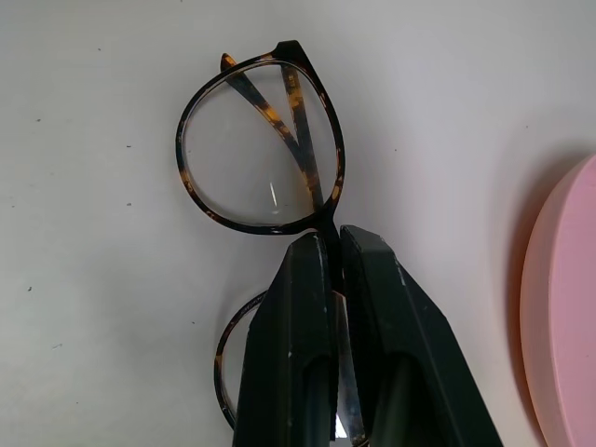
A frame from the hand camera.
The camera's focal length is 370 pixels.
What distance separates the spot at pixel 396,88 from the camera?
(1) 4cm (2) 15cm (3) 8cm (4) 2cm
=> (2)
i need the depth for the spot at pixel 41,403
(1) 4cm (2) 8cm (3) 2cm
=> (2)
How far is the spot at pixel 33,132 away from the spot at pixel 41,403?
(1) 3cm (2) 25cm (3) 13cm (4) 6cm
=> (4)
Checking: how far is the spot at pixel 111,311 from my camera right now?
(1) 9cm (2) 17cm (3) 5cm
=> (1)
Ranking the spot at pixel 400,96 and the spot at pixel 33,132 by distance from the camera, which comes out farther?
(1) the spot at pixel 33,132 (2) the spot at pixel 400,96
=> (2)
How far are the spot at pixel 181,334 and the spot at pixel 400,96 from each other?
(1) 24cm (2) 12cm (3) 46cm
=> (2)
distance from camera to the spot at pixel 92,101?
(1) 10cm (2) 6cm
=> (1)
